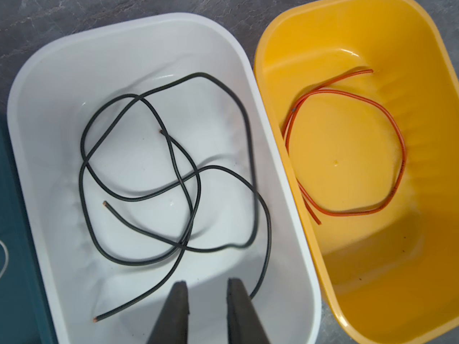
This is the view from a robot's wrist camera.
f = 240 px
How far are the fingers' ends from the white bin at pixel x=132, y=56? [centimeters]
16.9 centimeters
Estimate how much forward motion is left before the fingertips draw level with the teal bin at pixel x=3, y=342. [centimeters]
5.1 centimeters
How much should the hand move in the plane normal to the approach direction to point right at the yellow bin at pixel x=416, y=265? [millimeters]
201 millimeters right, 99 millimeters down
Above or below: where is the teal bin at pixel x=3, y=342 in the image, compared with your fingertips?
Below
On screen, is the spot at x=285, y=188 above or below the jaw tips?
Above
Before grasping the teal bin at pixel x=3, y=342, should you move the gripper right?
No
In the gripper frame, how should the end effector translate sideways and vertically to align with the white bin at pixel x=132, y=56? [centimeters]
5.3 centimeters left, 6.8 centimeters up
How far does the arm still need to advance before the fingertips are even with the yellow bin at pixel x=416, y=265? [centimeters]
9.8 centimeters
